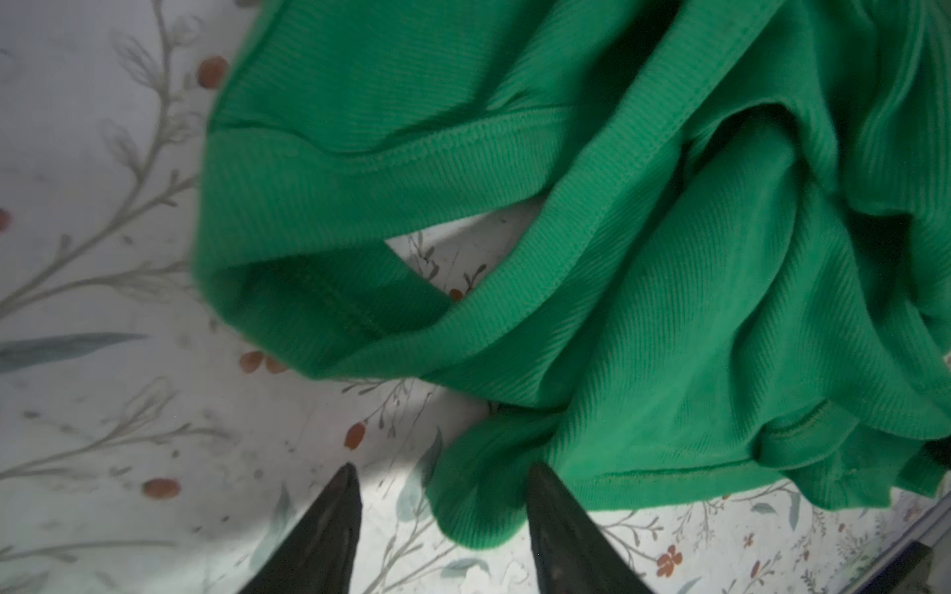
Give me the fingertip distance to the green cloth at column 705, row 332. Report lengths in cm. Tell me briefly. It measures 9.0 cm.
